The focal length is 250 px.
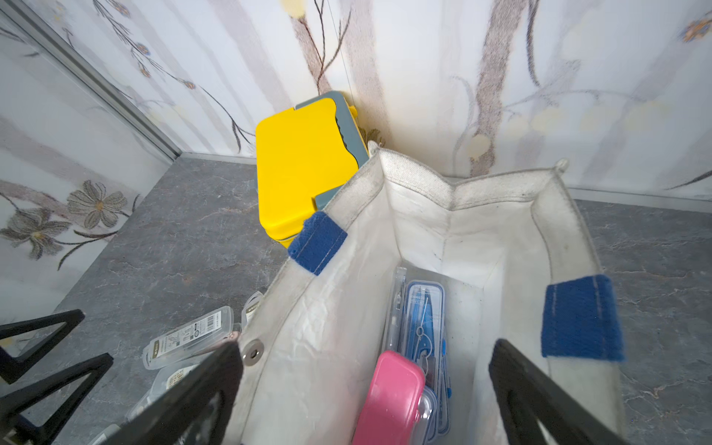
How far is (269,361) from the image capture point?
169 mm

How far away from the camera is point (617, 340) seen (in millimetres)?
113

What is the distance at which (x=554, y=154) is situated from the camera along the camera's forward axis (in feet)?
1.191

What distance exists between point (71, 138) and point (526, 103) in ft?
2.910

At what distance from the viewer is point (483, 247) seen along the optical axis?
0.770ft

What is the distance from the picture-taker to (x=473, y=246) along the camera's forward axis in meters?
0.235

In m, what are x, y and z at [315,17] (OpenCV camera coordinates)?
(-0.061, -0.246, 0.334)

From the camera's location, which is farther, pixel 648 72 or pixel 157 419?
pixel 648 72

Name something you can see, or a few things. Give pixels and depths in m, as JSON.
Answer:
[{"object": "pink case", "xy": [393, 397], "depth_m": 0.249}]

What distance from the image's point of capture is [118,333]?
46.7 cm

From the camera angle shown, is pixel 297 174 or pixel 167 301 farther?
pixel 167 301

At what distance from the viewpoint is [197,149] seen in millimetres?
693

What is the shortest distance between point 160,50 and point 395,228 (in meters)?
0.539

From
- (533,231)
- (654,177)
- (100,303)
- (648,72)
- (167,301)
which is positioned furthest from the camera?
(100,303)

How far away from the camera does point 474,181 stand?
0.554 feet

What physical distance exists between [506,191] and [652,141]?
0.300 m

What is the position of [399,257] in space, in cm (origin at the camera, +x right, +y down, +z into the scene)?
(5.4, 5.3, 34.5)

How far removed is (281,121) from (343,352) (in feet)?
1.119
